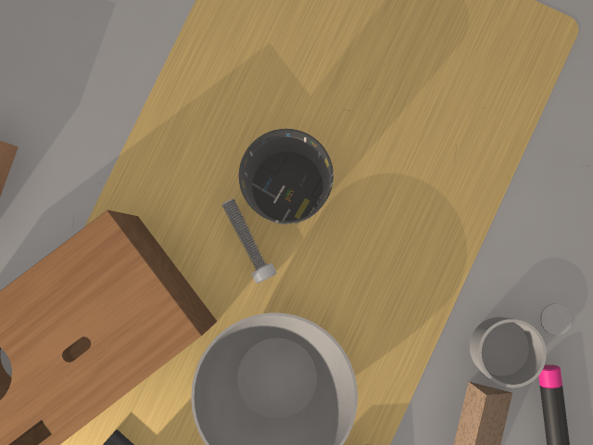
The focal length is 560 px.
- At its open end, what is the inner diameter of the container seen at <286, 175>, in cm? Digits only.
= 6.3
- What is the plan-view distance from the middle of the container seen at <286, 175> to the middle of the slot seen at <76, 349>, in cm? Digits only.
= 18.4
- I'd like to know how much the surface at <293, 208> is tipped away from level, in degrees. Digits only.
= 0
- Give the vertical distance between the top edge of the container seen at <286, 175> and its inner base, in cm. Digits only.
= 7.0
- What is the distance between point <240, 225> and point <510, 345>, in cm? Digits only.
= 23.7
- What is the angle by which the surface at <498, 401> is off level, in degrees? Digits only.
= 49
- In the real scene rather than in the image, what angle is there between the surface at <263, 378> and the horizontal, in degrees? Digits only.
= 0
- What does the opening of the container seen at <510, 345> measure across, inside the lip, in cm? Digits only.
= 4.7
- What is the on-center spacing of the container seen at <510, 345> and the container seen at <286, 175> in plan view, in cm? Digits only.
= 21.6
